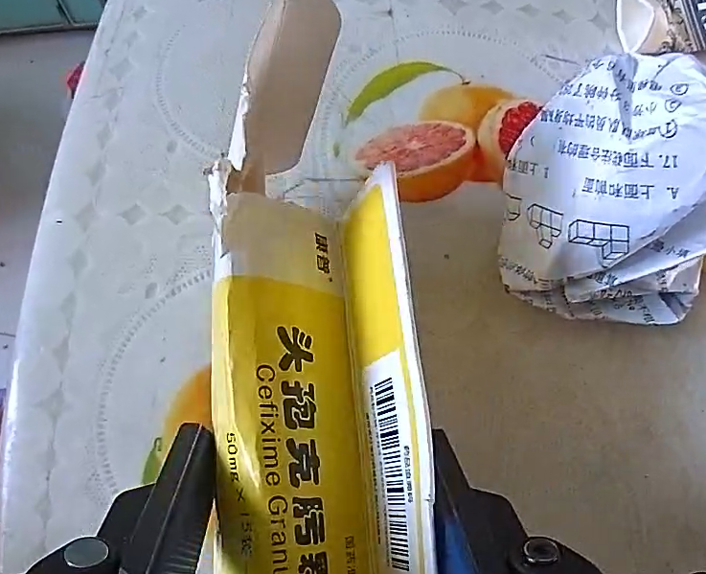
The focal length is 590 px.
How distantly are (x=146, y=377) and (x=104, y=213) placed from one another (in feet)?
0.185

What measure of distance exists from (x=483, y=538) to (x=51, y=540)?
0.407 feet

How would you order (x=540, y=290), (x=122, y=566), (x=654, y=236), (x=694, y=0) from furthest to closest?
(x=694, y=0) > (x=540, y=290) > (x=654, y=236) > (x=122, y=566)

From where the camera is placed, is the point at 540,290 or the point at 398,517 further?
the point at 540,290

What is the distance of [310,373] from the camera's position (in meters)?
0.114

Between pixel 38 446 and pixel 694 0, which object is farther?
pixel 694 0

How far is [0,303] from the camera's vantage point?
63.8 centimetres

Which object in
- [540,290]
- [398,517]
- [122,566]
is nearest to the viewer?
[122,566]

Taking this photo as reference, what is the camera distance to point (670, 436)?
0.489 ft

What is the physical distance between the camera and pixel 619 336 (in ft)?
0.523

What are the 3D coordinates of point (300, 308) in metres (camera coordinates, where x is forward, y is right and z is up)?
(0.118, -0.011, -0.004)

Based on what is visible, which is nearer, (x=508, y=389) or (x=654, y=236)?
(x=654, y=236)

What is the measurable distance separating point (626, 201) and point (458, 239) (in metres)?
0.060

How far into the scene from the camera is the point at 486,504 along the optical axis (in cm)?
9.1

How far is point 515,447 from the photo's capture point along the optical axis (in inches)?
5.90

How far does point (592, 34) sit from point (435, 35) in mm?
63

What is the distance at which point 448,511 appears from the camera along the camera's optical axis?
9.1cm

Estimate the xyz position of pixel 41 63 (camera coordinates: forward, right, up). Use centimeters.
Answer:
(76.0, -46.9, 34.3)

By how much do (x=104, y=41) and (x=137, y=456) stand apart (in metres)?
0.157

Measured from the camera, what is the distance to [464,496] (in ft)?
0.305

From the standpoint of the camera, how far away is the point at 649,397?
15.3cm

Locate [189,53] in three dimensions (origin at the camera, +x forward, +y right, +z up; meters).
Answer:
(0.197, -0.059, 0.085)

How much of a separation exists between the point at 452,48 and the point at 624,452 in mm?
144
